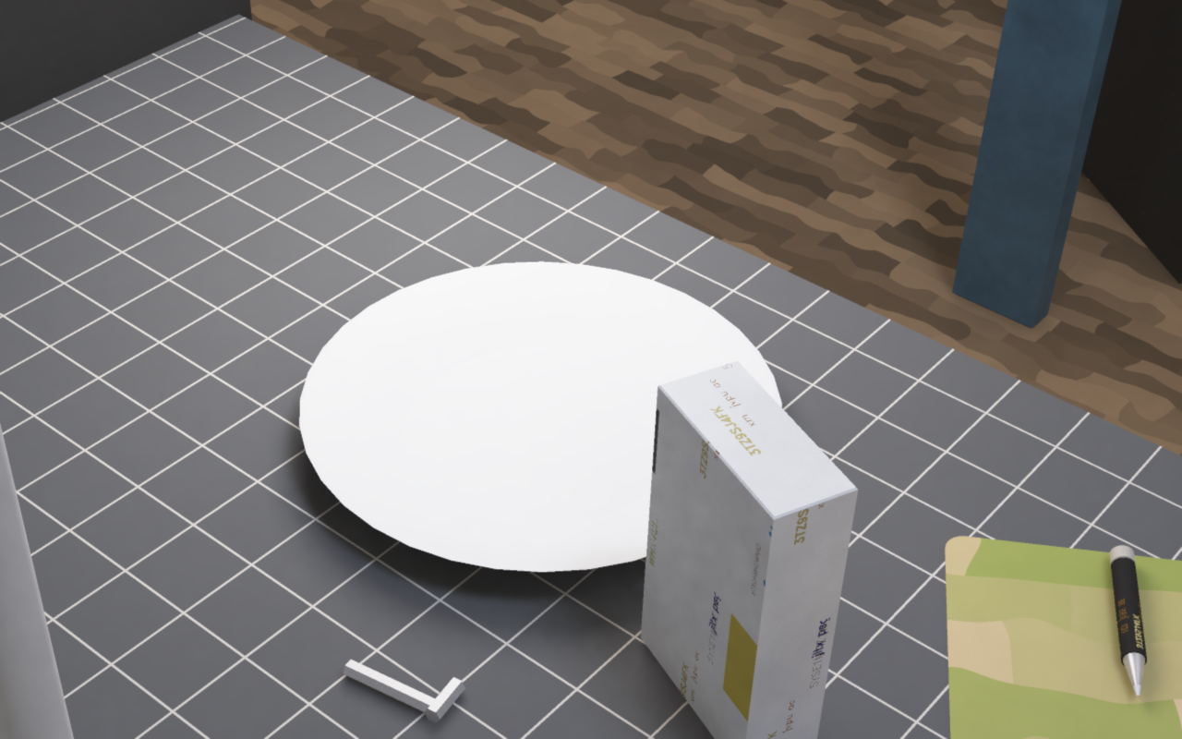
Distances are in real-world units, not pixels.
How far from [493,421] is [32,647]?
0.457 metres

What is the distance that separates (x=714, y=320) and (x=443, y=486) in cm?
18.6

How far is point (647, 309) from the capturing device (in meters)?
0.995

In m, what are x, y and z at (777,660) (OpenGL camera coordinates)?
(0.076, -0.119, -0.726)

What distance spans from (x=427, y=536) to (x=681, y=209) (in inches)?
60.99

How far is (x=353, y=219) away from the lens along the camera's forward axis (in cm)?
108.9

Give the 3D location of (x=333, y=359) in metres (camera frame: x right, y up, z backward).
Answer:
(-0.137, 0.005, -0.945)

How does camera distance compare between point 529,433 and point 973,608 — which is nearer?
point 973,608

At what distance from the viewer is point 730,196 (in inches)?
93.82

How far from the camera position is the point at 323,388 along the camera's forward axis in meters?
0.927

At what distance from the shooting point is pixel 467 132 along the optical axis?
3.849ft

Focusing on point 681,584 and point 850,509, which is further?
point 681,584

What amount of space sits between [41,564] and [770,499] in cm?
37.7

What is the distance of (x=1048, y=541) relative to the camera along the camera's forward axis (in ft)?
2.899

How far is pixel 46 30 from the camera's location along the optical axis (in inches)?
45.84

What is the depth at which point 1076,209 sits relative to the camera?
93.80 inches

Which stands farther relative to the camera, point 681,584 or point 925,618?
point 925,618
